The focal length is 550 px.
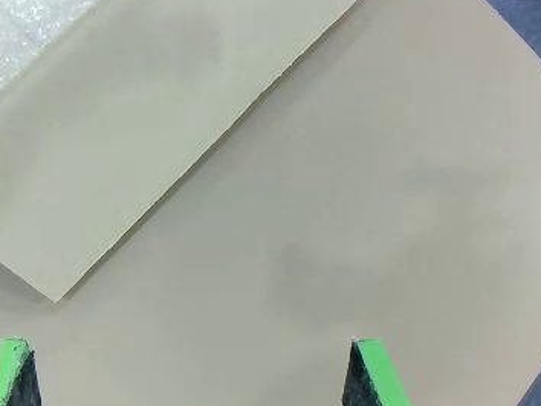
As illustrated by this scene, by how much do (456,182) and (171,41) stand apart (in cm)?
24.9

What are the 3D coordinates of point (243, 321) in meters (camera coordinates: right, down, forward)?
(-0.019, 0.084, 0.383)

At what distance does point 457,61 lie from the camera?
17.44 inches

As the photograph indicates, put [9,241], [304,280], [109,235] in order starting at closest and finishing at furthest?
[9,241] → [109,235] → [304,280]

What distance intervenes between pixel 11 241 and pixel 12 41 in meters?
0.16

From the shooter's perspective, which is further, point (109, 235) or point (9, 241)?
point (109, 235)

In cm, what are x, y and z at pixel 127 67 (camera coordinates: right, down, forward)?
(-8.5, -8.2, 31.4)

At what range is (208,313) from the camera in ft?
1.24

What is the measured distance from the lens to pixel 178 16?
32.1 centimetres

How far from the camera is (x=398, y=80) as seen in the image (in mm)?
429

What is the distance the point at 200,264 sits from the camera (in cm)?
38.1

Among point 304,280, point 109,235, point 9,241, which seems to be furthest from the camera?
point 304,280

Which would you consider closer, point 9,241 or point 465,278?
point 9,241

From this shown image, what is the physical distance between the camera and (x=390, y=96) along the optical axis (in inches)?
16.75

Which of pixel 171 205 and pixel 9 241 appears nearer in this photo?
pixel 9 241

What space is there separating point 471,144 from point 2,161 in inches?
13.96

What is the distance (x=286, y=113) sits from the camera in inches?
16.00

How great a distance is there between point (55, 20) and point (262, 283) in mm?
246

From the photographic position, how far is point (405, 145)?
0.42m

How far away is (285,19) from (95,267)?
8.67 inches

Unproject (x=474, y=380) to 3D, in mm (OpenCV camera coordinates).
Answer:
(169, 144, 413)

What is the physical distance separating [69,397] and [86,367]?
2.6 cm

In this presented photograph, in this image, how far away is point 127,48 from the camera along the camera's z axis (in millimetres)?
308
